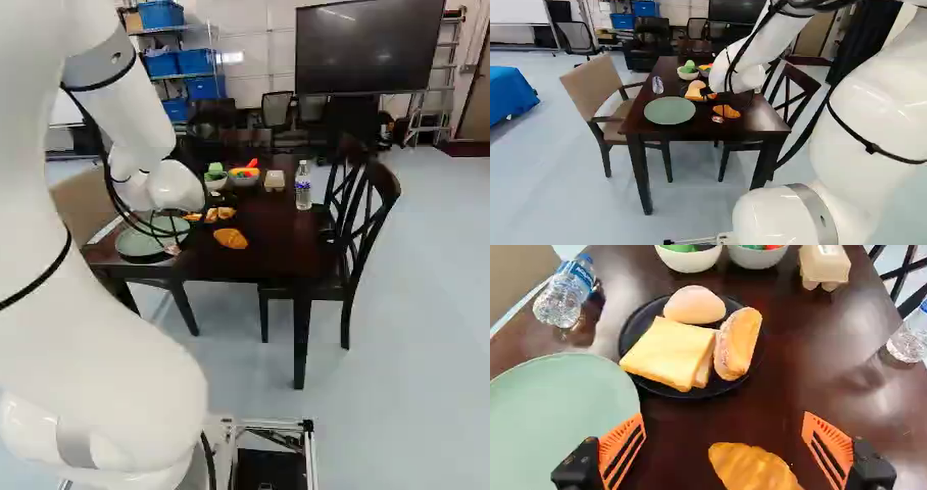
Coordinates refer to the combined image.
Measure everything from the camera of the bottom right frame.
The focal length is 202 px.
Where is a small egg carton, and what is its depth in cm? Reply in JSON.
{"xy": [824, 261], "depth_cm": 42.5}
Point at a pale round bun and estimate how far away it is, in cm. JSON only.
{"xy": [694, 305], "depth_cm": 35.4}
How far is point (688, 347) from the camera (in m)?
0.310
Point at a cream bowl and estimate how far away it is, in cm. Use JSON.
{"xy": [688, 261], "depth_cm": 44.2}
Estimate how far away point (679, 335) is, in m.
0.325
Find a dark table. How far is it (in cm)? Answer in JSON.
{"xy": [816, 363], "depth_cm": 35.2}
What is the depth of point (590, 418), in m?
0.277
